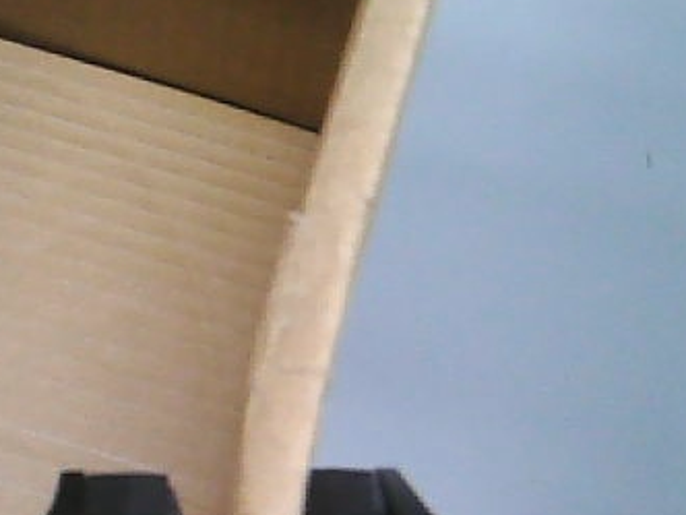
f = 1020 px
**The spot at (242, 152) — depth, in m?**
About 0.320 m.

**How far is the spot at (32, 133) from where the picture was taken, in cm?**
About 31.4 cm.

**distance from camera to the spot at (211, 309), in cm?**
About 29.6 cm.

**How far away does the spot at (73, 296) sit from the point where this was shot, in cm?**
About 29.3 cm.

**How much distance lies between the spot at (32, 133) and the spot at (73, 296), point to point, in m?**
About 0.058 m.

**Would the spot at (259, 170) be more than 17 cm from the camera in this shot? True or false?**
True.

